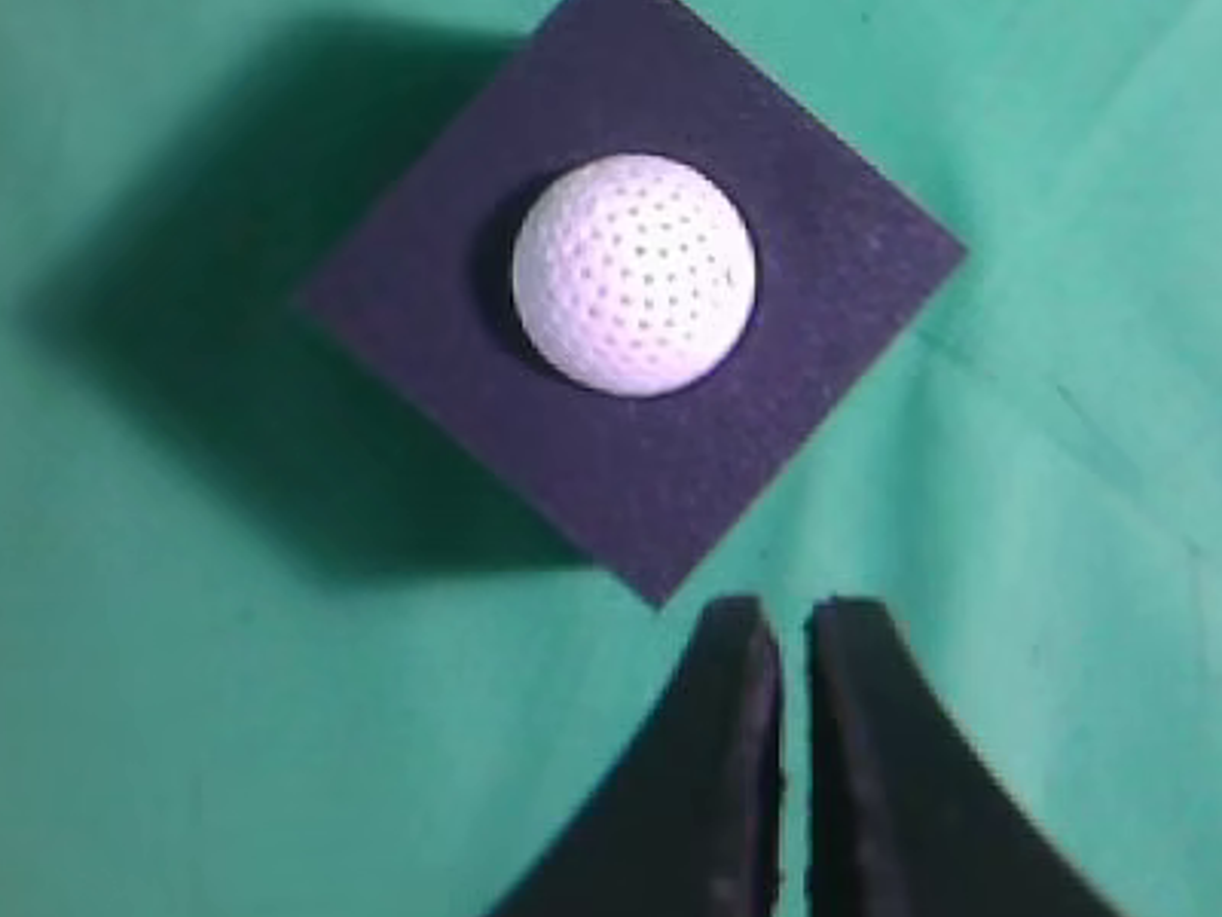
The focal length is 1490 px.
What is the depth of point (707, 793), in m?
0.084
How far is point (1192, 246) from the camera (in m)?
0.342
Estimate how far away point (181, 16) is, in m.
0.342
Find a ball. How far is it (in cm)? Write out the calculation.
Position in the image: (630, 276)
Endpoints: (511, 275), (756, 275)
Size in pixels = 756 - 511 = 245 px
Real size ~ 4.0 cm
Distance from the camera = focal length * real size / size in pixels = 1490 * 4.0 / 245 = 24.3 cm
